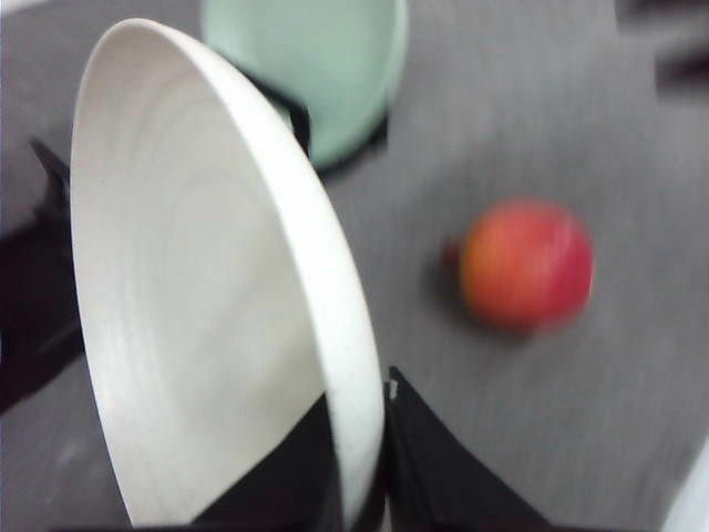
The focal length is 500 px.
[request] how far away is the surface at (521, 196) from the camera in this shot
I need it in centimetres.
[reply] 42 centimetres
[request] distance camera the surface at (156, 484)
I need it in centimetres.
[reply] 22 centimetres
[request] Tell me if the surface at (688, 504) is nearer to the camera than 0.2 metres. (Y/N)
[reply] N
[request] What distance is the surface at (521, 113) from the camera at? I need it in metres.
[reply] 0.48 metres
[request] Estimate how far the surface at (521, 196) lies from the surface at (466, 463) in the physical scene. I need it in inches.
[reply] 14 inches
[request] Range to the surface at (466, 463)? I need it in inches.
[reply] 3 inches
